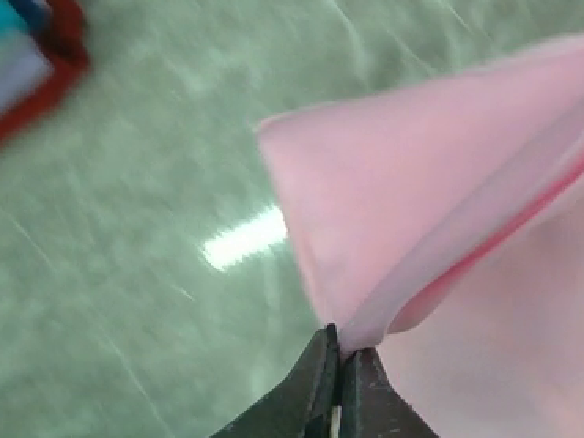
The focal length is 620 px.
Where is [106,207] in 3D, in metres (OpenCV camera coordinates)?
(-0.083, -0.005, 0.292)

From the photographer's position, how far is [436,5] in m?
0.257

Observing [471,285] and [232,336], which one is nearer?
[471,285]

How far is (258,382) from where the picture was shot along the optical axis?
28.2 centimetres

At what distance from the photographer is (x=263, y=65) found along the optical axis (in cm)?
27.4

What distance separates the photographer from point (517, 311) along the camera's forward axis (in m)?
0.213

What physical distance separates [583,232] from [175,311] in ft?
0.588

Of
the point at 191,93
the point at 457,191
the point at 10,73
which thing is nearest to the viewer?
the point at 457,191

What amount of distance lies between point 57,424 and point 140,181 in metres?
0.125

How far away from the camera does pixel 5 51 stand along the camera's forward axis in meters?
0.243

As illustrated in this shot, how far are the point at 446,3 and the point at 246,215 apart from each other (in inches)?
4.85

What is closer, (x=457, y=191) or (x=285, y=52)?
(x=457, y=191)

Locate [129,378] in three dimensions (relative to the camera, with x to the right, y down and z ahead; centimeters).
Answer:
(-7.5, 7.5, 29.5)

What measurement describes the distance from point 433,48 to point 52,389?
23.5cm

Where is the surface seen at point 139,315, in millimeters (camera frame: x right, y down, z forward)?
(-70, 45, 292)

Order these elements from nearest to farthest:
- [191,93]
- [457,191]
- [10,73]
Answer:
[457,191], [10,73], [191,93]

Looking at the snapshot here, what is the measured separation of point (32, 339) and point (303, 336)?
0.427 ft

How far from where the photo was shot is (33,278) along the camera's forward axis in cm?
30.2

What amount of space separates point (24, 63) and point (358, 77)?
0.130 m

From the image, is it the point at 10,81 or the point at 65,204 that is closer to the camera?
the point at 10,81

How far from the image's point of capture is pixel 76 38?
0.284 m

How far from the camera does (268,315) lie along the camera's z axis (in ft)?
0.917

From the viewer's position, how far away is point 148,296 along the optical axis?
0.953 feet
